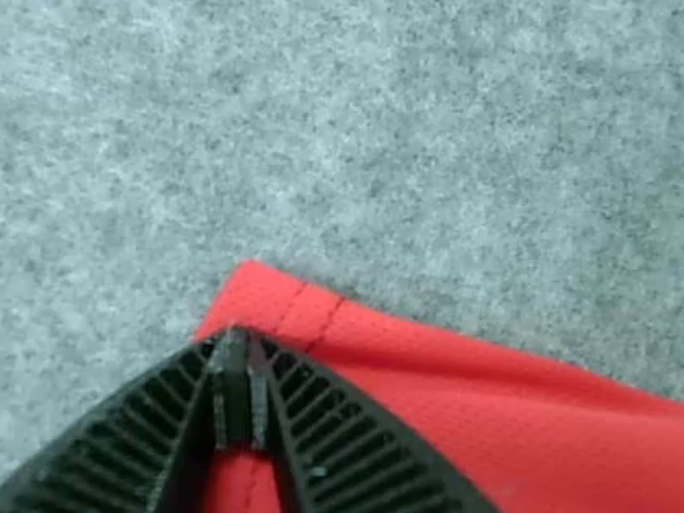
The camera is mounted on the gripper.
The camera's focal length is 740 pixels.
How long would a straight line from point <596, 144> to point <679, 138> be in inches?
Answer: ~0.6 inches
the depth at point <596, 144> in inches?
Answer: ~5.5 inches
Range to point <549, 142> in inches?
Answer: ~5.5 inches
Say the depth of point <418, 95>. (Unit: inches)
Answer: ~5.4 inches
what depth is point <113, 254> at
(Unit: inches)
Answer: ~4.9 inches
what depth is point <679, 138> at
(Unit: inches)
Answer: ~5.6 inches
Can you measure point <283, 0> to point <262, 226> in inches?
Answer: ~1.7 inches
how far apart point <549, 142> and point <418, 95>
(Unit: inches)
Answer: ~1.0 inches
